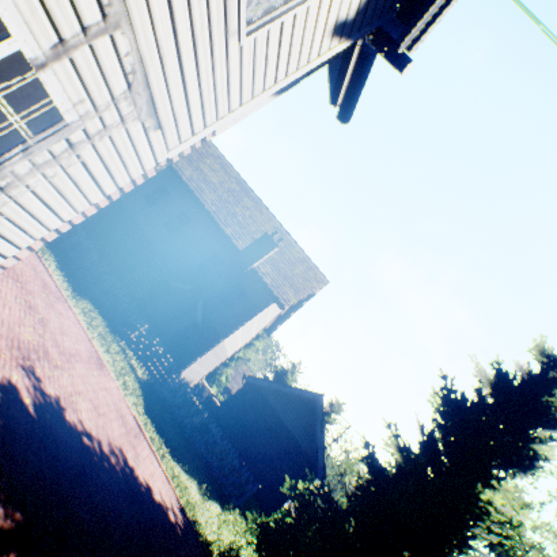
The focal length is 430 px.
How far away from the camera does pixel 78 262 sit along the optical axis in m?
20.4

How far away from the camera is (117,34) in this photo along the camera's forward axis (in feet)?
9.70

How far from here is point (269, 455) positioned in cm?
2080

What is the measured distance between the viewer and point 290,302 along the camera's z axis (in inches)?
907

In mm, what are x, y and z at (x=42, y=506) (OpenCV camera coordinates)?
(-3376, 3216, 6213)

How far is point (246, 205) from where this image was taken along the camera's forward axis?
27258 mm

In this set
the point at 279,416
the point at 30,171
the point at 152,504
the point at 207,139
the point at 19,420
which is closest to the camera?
the point at 30,171

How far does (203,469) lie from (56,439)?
10.9 m

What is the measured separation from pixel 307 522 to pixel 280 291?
35.4 feet

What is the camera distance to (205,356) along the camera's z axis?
22.5 m

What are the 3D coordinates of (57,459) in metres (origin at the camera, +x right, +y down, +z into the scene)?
(-3.77, 3.06, 7.38)

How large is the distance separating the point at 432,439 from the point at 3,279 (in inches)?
581

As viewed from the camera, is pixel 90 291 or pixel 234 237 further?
pixel 234 237

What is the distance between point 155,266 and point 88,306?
6.30m

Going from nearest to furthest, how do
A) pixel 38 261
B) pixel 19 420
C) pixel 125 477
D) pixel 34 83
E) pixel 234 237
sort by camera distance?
pixel 34 83, pixel 19 420, pixel 125 477, pixel 38 261, pixel 234 237

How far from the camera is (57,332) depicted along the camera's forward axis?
1137 centimetres

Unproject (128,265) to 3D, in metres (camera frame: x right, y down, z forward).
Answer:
(-7.97, -0.73, 22.40)

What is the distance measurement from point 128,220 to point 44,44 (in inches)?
847

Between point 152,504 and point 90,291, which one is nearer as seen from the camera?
point 152,504

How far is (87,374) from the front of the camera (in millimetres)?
11685

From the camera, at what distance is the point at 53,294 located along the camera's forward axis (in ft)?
43.6

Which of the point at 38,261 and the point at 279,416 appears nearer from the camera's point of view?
the point at 38,261

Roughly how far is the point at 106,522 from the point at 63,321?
6399 millimetres
